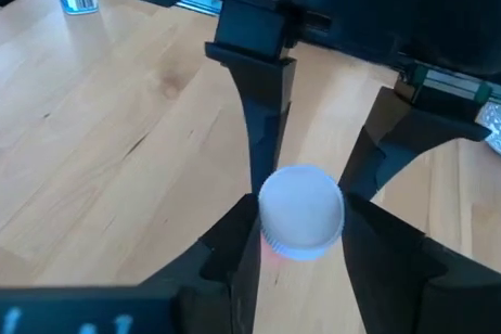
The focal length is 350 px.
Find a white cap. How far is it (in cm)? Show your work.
Location: (299, 196)
Edge pixels: (297, 166), (306, 259)
Size in pixels = sqrt((306 - 297)^2 + (259 - 166)^2) = 93 px
Real size ≈ 2.7 cm
Distance = focal length * real size / size in pixels = 350 * 2.7 / 93 = 10.2 cm
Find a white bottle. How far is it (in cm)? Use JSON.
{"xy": [82, 2], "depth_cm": 40.6}
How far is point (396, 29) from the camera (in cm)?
7.4
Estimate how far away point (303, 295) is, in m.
0.278
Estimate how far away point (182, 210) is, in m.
0.300
